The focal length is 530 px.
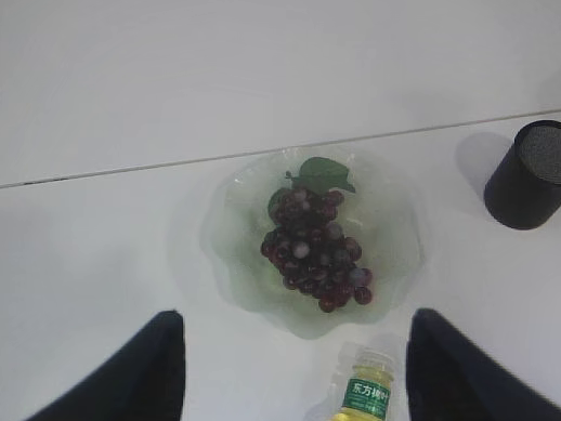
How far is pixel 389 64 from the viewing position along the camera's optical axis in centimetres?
74.1

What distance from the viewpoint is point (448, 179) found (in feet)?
2.146

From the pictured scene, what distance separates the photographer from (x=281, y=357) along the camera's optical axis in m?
0.554

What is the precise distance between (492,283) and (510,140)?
201 mm

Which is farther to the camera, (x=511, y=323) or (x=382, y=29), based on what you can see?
(x=382, y=29)

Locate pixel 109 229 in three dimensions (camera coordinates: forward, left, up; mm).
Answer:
(624, 198, -23)

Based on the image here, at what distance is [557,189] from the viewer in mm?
535

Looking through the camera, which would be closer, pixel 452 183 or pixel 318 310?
pixel 318 310

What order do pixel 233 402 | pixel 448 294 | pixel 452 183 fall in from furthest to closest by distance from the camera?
pixel 452 183
pixel 448 294
pixel 233 402

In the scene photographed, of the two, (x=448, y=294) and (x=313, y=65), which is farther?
(x=313, y=65)

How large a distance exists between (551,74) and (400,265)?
1.284ft

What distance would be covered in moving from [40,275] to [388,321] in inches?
15.16

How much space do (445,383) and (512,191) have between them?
0.534 meters

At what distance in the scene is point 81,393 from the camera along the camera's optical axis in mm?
84

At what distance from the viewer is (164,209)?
63.6cm

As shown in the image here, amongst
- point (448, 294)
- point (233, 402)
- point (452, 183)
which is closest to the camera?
point (233, 402)

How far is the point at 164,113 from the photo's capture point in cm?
70.5

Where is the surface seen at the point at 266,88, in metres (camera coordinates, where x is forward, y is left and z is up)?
(0.723, 0.018, 0.167)

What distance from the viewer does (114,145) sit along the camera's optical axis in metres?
0.680

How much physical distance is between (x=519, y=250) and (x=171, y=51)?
526 mm

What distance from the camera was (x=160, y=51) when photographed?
2.479 ft

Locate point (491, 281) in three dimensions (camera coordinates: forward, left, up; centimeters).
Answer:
(59.1, -23.3, -7.9)

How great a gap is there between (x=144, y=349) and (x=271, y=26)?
0.739 m
